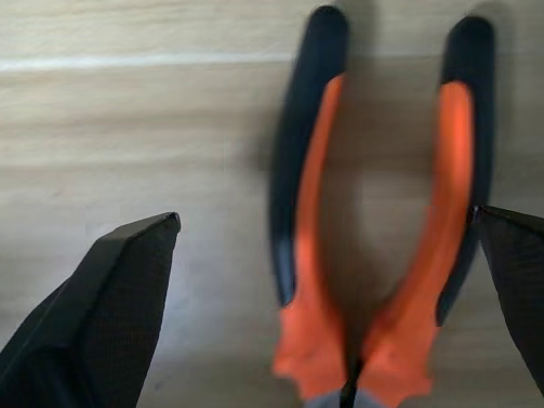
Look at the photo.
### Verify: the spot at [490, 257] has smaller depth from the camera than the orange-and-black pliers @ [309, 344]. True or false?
true

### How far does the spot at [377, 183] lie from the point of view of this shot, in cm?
12.5 centimeters

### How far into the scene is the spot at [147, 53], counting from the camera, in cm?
13.1 centimeters

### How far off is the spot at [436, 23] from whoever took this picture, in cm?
12.0 centimeters

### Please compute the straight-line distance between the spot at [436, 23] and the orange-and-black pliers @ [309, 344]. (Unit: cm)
9.8 centimeters

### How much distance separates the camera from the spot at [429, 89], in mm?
122 millimeters

